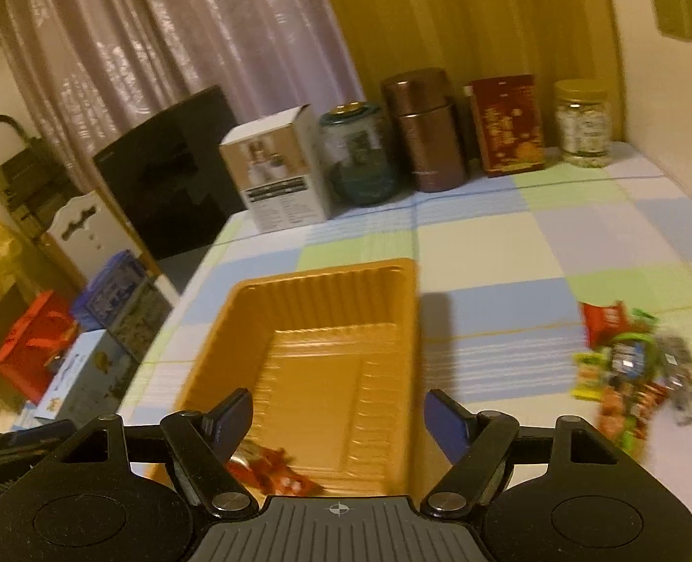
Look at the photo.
### Pixel (627,331): less than 60 centimetres from camera?
Yes.

### Pixel (483,445): less than 5 centimetres from camera?
No.

### Pixel (347,87): less than 300 centimetres from camera?
Yes.

### Pixel (599,75): less than 30 centimetres from camera?
No.

### Pixel (519,210): less than 30 centimetres from camera?
No.

### Pixel (149,182): less than 30 centimetres from camera?
No.

### What distance separates pixel (519,210) from pixel (599,75) in cm?
36.0 centimetres or so.

